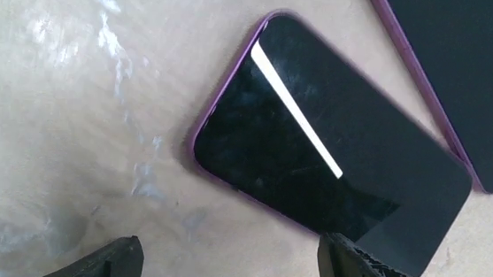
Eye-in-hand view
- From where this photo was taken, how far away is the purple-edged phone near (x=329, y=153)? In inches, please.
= 6.6
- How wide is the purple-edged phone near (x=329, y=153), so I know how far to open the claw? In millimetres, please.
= 68
